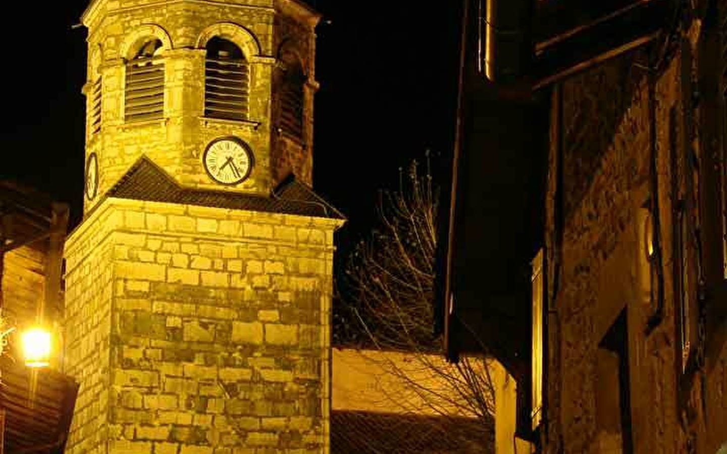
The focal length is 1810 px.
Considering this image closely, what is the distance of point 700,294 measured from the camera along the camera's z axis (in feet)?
25.3

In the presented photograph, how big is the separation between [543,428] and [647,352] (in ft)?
9.76

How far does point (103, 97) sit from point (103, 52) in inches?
28.7

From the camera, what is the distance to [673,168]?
8352 millimetres

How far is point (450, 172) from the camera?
13.5 meters

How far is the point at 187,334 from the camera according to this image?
2569 centimetres

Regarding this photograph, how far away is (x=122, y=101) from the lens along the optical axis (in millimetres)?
27219

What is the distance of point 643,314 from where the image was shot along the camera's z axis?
29.6 feet

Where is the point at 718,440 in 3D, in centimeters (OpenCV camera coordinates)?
(144, 87, 734)

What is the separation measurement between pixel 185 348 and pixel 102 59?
4.94 m

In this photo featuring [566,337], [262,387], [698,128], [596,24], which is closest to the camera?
[698,128]

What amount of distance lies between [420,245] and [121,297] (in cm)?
592

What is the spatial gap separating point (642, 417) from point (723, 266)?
1.81m

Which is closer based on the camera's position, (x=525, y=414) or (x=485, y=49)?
(x=485, y=49)

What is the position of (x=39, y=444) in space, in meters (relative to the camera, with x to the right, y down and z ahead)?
(-4.02, 2.70, 22.52)

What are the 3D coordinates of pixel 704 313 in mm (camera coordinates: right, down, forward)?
(1434, 364, 7621)

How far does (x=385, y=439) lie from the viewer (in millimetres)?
33344

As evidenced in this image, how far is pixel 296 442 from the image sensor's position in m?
25.8

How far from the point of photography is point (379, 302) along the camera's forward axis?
29.6 m

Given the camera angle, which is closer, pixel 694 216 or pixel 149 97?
pixel 694 216

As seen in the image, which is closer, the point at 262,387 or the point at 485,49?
the point at 485,49

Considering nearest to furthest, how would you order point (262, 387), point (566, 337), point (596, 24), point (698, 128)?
point (698, 128)
point (596, 24)
point (566, 337)
point (262, 387)

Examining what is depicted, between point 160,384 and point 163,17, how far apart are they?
5.64 m
